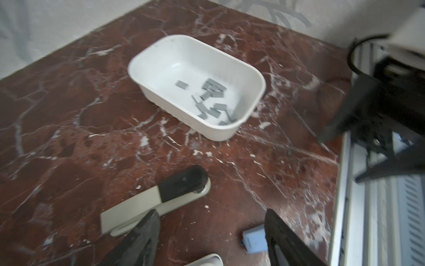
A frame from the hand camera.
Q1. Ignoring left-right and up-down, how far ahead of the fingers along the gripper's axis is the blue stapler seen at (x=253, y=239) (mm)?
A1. 54 mm

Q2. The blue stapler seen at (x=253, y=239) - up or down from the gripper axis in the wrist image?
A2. down

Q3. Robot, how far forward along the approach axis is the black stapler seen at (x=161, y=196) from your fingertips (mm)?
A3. 76 mm

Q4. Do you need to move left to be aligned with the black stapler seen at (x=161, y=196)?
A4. yes

